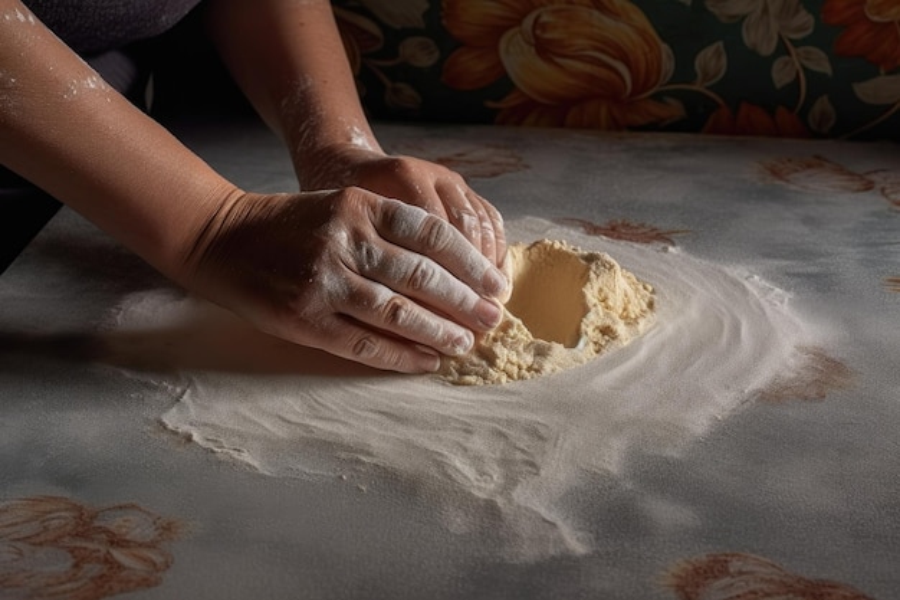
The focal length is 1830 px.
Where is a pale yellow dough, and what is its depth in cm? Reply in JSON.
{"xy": [555, 315], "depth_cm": 99.1}
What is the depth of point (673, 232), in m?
1.11
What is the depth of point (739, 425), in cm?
88.1
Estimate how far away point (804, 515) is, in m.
0.81
